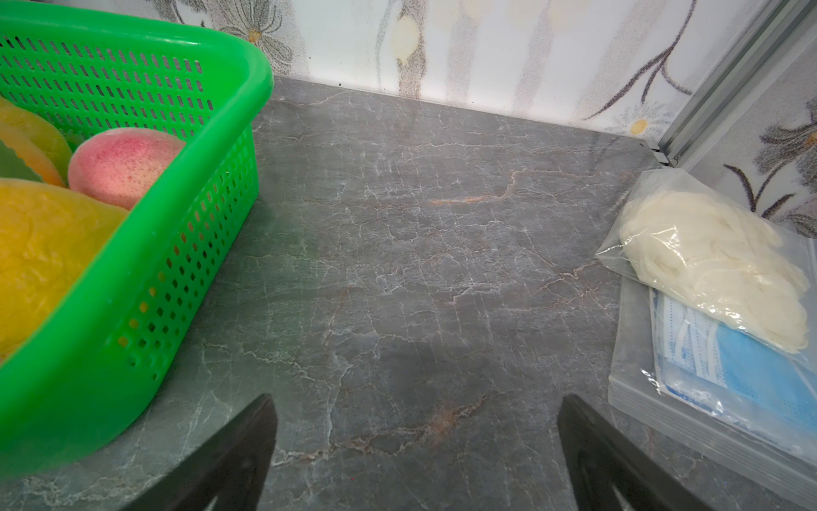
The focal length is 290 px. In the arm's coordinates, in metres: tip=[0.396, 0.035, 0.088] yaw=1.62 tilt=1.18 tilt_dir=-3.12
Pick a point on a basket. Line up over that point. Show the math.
Basket: pixel (98, 70)
Going straight down, the gripper lands at: (402, 453)
Offset right in the picture ≈ -0.236 m
Offset up in the picture ≈ 0.202 m
Picture right, in the arm's axes = (cos(yaw), sin(yaw)) = (cos(1.62), sin(1.62)) = (-0.049, 0.999)
Picture up, in the arm's axes = (-sin(yaw), cos(yaw)) = (-0.999, -0.049)
Move = offset right × picture right + offset up × picture up = -0.236 × (-0.049, 0.999) + 0.202 × (-0.999, -0.049) = (-0.190, -0.246) m
Target = tip + move = (0.396, 0.035) + (-0.190, -0.246) = (0.206, -0.211) m
Length of the move = √((-0.190)² + (-0.246)²) = 0.311 m
Lined up before the move (within 0.02 m)? 0.311 ≥ 0.02, so no
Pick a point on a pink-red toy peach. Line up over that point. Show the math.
Pink-red toy peach: pixel (117, 164)
Going straight down, the gripper lands at: (402, 453)
Offset right in the picture ≈ -0.160 m
Offset up in the picture ≈ 0.105 m
Picture right, in the arm's axes = (cos(yaw), sin(yaw)) = (cos(1.62), sin(1.62)) = (-0.049, 0.999)
Picture up, in the arm's axes = (-sin(yaw), cos(yaw)) = (-0.999, -0.049)
Move = offset right × picture right + offset up × picture up = -0.160 × (-0.049, 0.999) + 0.105 × (-0.999, -0.049) = (-0.097, -0.165) m
Target = tip + move = (0.396, 0.035) + (-0.097, -0.165) = (0.299, -0.130) m
Length of the move = √((-0.097)² + (-0.165)²) = 0.191 m
Lined up before the move (within 0.02 m)? 0.191 ≥ 0.02, so no
